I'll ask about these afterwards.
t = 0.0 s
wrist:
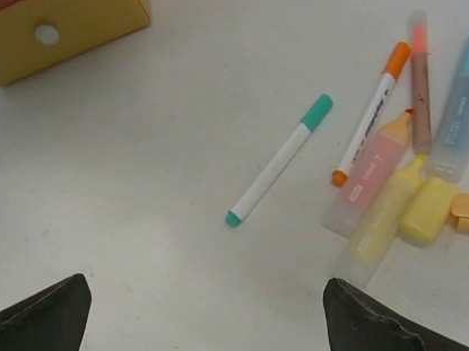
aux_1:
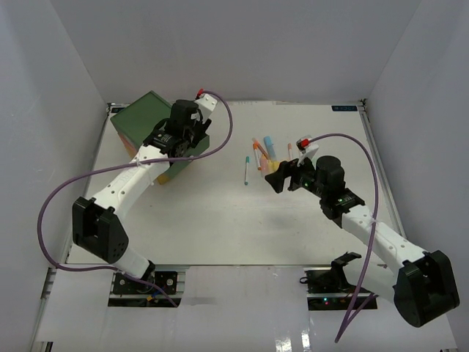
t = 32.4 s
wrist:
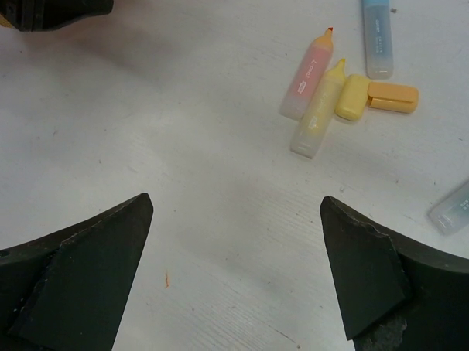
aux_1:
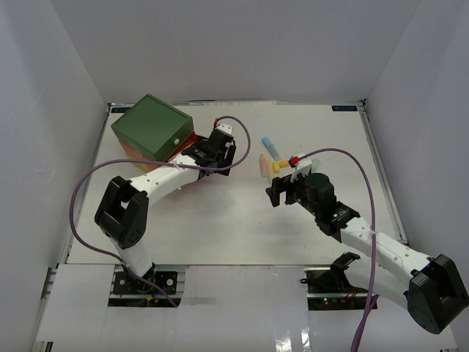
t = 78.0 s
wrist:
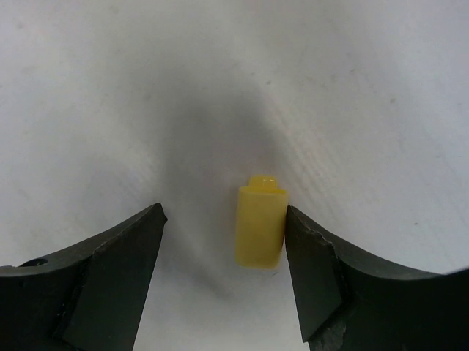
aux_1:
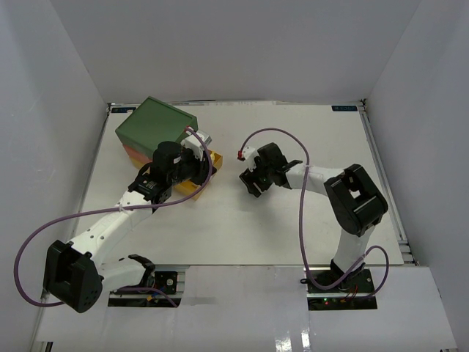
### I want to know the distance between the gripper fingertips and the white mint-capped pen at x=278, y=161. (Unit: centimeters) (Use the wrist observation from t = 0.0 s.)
about 20.5 cm

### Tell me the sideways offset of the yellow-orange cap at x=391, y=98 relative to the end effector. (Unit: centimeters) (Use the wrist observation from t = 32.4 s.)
right 13.2 cm

